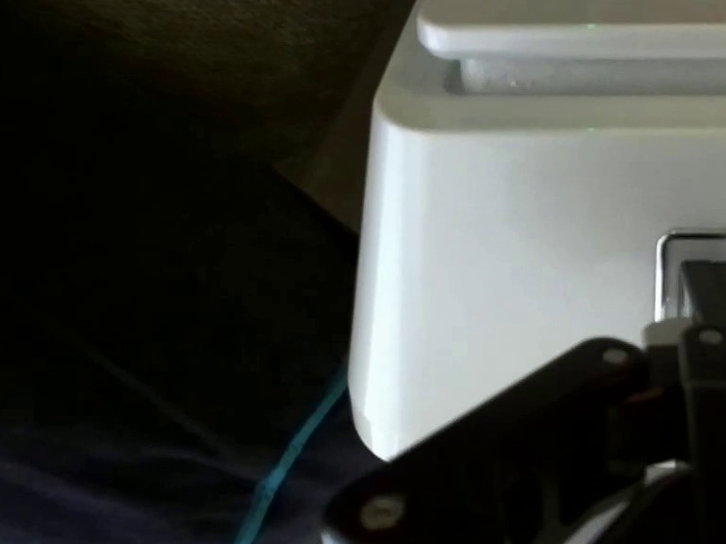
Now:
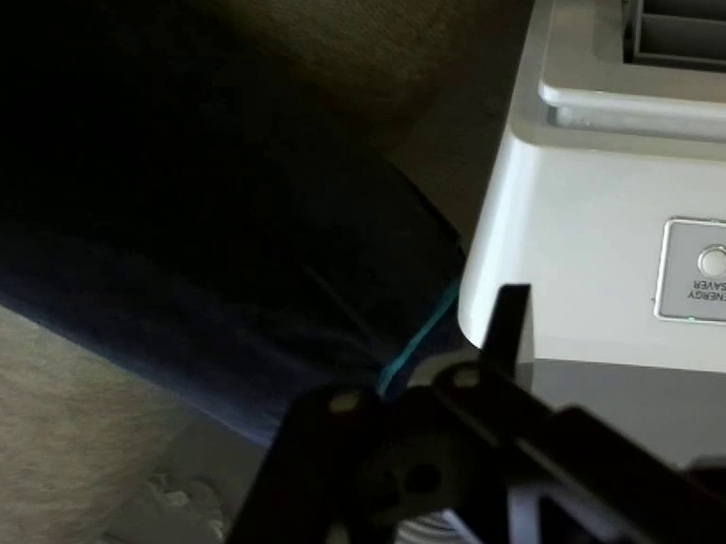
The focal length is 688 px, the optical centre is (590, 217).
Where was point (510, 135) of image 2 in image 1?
[381, 118]
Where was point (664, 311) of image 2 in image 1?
hidden
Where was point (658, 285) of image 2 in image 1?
hidden
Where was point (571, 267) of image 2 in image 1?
[508, 328]
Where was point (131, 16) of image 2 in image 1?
out of view
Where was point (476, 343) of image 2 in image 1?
[377, 452]
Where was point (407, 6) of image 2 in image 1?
out of view
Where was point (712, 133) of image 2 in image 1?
out of view
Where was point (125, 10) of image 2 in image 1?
out of view
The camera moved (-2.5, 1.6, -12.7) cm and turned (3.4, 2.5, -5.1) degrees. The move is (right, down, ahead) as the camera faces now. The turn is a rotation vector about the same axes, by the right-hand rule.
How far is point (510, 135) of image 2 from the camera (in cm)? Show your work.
Match in image 1: (381, 118)
Lens distortion: small
Corrected for the turn = (381, 118) rotated by (-3.4, -2.5, 5.1) degrees = (357, 139)
Shift in x = 357 - 510 = -153 px
Pixels from centre = 357 - 590 = -233 px
Depth = (focal length × move right - pixels from centre × move ahead) / shift = (688 × (-2.5) - (-233) × (-12.7)) / (-153) = (-1720 - 2959.1) / (-153) = -4679.1 / (-153) = 30.6 cm
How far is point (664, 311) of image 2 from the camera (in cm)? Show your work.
Match in image 1: hidden, so can't triangulate
Depth ≈ 31.7 cm
